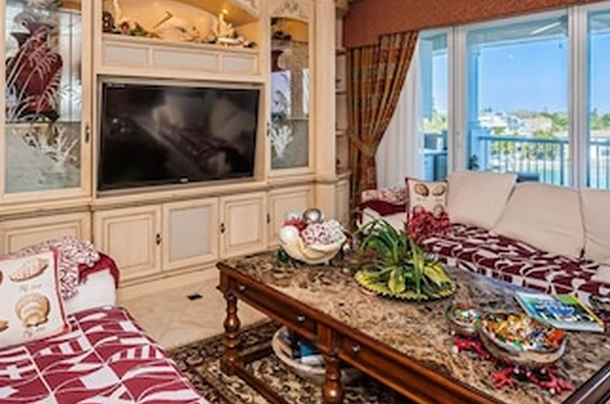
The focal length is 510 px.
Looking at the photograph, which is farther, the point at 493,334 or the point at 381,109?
the point at 381,109

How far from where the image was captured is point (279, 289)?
85.4 inches

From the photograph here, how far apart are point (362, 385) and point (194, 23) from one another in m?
3.27

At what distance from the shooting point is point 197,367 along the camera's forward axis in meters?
2.71

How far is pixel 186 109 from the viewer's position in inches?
154

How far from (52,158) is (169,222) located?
0.95 m

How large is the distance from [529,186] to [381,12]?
7.66 ft

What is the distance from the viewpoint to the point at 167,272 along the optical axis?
12.9 feet

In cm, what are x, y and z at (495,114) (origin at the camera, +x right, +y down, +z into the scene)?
(168, -78, 439)

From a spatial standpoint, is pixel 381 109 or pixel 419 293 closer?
pixel 419 293

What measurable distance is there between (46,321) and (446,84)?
12.8ft

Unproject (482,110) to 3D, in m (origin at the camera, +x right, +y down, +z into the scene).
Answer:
(1.60, -0.83, 4.50)

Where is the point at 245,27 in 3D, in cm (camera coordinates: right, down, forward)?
(-53, -156, 441)

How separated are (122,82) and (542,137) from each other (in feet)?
10.9

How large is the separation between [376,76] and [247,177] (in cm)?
179

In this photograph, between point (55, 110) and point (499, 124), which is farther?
point (499, 124)

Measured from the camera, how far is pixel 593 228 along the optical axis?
127 inches

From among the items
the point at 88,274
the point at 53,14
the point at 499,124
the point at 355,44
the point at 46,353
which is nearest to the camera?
the point at 46,353

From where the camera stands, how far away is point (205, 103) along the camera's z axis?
4017 mm

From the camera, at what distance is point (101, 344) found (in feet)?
6.27

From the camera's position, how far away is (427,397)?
62.0 inches

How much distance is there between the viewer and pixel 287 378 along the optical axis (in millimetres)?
2566

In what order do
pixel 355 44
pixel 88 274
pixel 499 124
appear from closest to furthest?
1. pixel 88 274
2. pixel 499 124
3. pixel 355 44
